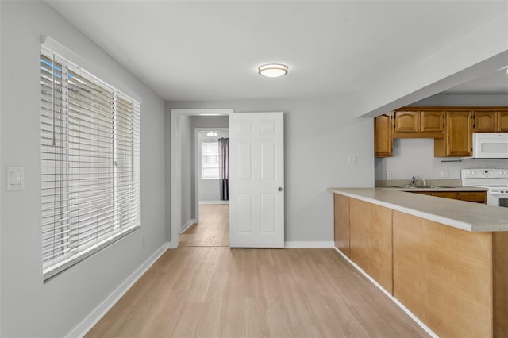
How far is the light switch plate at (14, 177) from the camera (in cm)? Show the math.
Edge pixels: (14, 166), (14, 190)
Real span ≈ 12.7 cm
Span in pixels = 190 − 166 = 24 px
Focal length ≈ 290 px
Depth = focal length × real span ÷ span in pixels = 290 × 12.7 ÷ 24 = 153.5 cm
